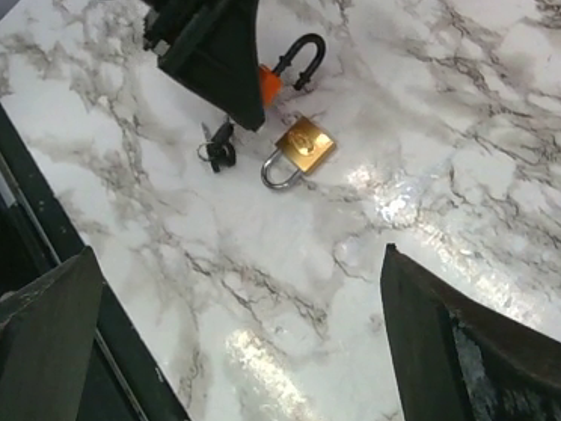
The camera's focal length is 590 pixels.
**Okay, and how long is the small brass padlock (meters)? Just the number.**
0.06

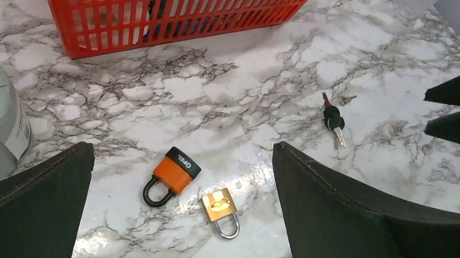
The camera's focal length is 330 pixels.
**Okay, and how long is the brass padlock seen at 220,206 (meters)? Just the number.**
0.06

